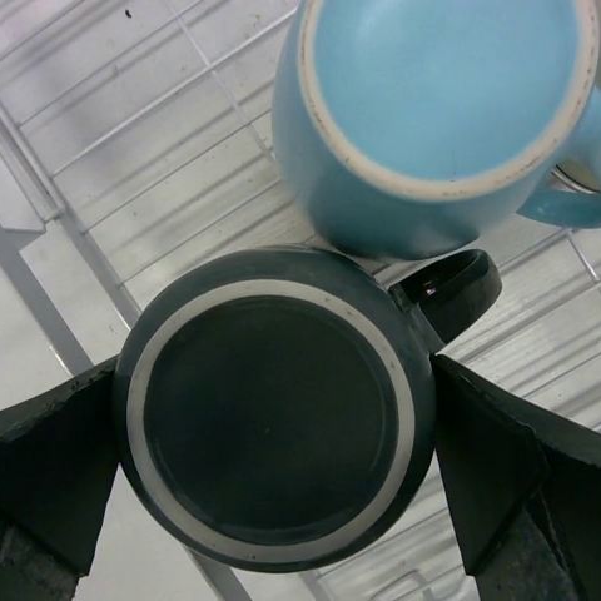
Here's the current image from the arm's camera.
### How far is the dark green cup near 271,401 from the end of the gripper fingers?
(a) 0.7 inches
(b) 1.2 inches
b

